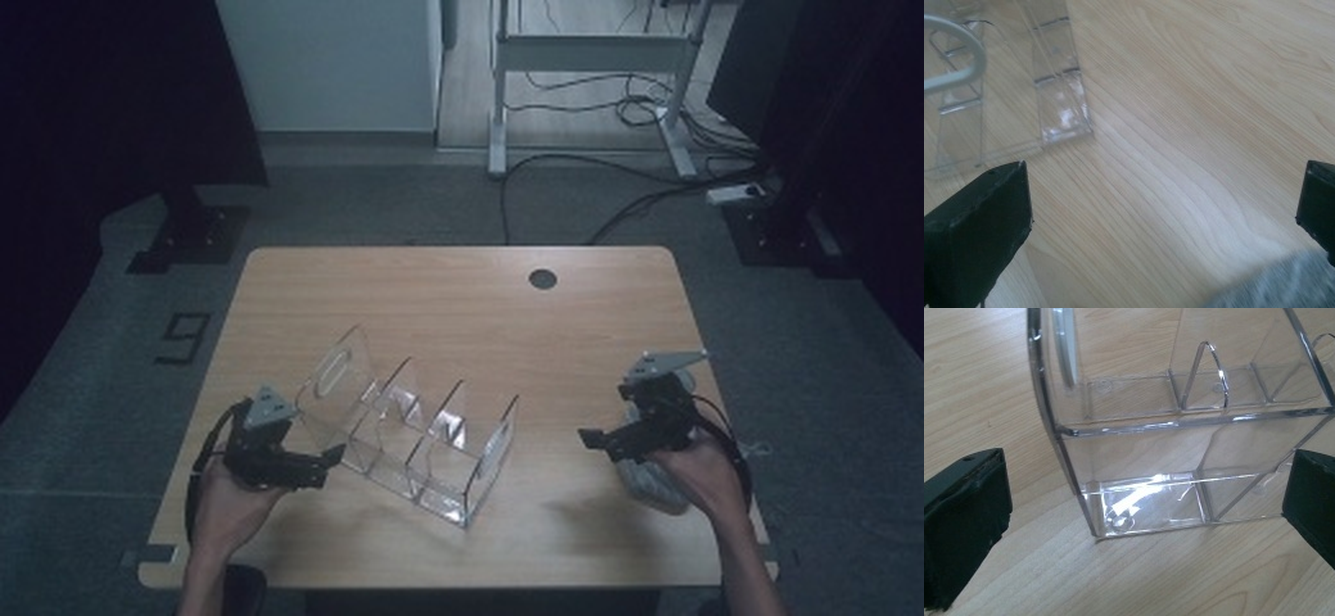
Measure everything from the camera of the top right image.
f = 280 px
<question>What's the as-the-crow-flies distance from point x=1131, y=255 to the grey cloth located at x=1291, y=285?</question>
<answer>approx. 0.101 meters</answer>
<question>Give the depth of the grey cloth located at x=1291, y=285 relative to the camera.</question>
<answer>approx. 0.165 meters</answer>
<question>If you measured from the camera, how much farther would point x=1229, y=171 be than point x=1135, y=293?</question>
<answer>approx. 0.028 meters</answer>
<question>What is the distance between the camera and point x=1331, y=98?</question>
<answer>approx. 0.225 meters</answer>
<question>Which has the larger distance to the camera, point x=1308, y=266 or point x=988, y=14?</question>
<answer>point x=988, y=14</answer>
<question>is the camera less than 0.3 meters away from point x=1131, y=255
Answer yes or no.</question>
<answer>yes</answer>
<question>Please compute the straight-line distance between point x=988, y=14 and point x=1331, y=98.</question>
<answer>approx. 0.378 meters</answer>
